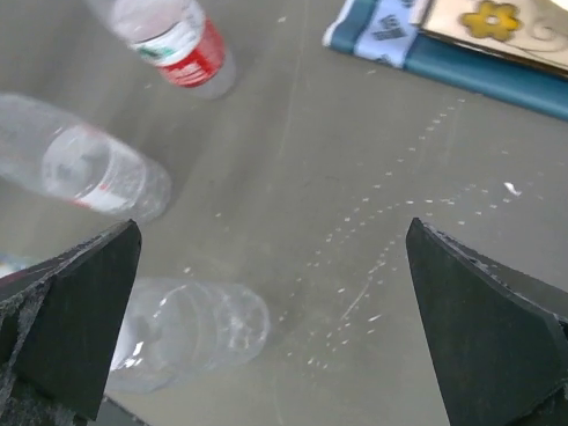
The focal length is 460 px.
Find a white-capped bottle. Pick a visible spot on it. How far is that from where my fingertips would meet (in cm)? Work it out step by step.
Where the fingertips would meet: at (273, 231), depth ~ 14.9 cm
White-capped bottle: at (28, 141), depth ~ 29.3 cm
Forward = object depth - fingertip depth = 29.3 - 14.9 = 14.4 cm
Right of the fingertips ~ -16.3 cm
Down from the fingertips ~ -3.8 cm
Total distance = sqrt(forward**2 + right**2 + down**2) = sqrt(14.4**2 + (-16.3)**2 + (-3.8)**2) = 22.1 cm
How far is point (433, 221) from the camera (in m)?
0.38
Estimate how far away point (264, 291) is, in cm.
40.1
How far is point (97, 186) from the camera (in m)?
0.35
